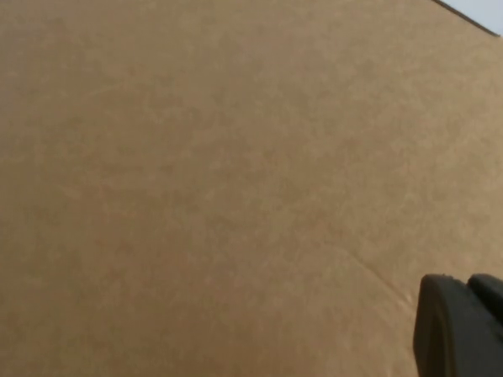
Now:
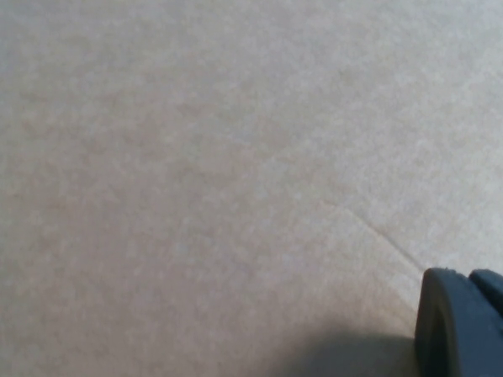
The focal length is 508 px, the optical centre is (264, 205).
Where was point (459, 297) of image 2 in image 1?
on the gripper
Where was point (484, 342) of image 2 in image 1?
on the gripper
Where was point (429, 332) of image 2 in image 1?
on the gripper
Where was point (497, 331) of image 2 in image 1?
on the gripper
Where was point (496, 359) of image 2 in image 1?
on the gripper
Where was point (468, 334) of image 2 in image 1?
on the gripper
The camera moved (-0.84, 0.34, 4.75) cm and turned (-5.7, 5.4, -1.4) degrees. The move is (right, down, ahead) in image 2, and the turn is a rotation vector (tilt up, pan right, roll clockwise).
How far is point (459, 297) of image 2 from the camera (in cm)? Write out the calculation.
Match in image 1: it moves with the camera, so can't triangulate
Depth ≈ 10.3 cm
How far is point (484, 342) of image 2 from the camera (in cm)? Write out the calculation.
Match in image 1: it moves with the camera, so can't triangulate
Depth ≈ 8.7 cm
